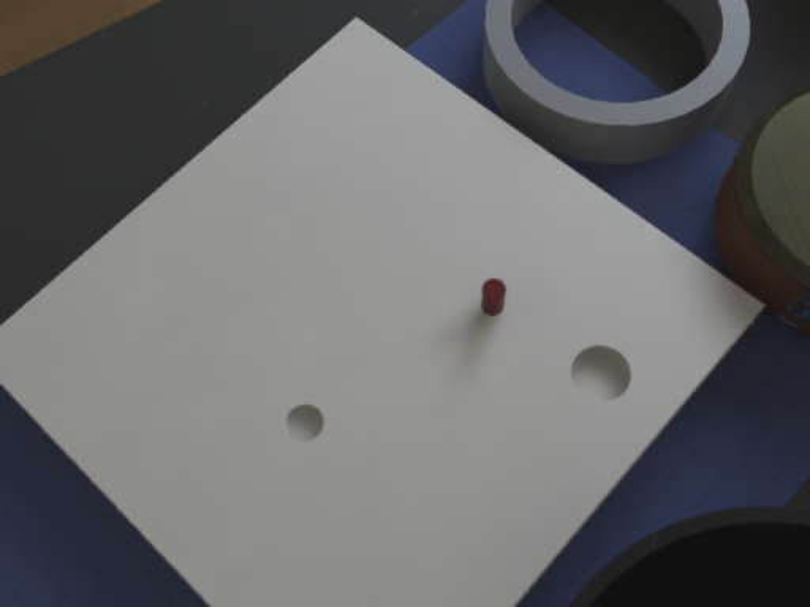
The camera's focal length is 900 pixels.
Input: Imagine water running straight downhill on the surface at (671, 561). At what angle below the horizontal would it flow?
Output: roughly 71 degrees
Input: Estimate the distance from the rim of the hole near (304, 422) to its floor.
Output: roughly 0.4 cm
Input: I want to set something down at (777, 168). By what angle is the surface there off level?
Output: roughly 0 degrees
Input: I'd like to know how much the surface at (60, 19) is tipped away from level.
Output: roughly 0 degrees
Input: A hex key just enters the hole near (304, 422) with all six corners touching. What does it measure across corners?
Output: roughly 1.2 cm
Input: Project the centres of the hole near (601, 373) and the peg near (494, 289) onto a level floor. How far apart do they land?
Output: roughly 4.0 cm
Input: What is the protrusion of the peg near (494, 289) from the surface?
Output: roughly 1.2 cm
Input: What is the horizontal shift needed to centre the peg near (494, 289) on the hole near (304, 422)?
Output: roughly 7.0 cm
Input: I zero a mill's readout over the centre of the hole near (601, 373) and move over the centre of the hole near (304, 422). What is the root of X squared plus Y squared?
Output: roughly 9.3 cm
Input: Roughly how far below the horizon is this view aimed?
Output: roughly 66 degrees
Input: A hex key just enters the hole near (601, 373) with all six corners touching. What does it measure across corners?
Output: roughly 1.8 cm
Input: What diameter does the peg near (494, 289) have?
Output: roughly 0.7 cm
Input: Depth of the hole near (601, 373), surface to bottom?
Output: roughly 0.5 cm
